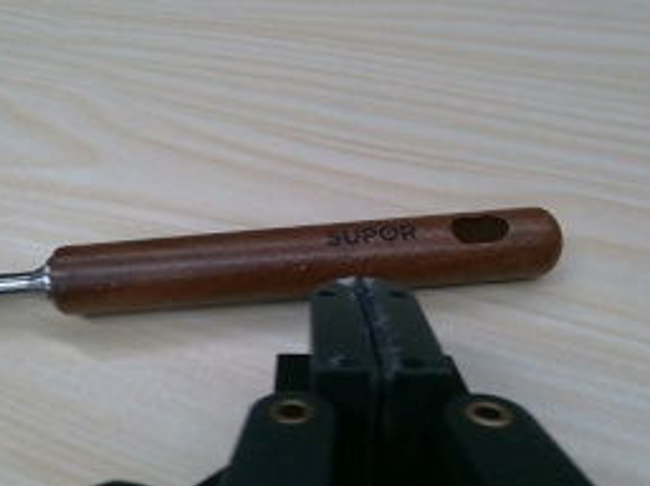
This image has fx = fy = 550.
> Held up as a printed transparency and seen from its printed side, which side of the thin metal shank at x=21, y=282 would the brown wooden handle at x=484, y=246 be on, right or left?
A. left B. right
B
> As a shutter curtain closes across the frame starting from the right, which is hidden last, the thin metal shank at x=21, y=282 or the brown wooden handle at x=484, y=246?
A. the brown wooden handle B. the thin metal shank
B
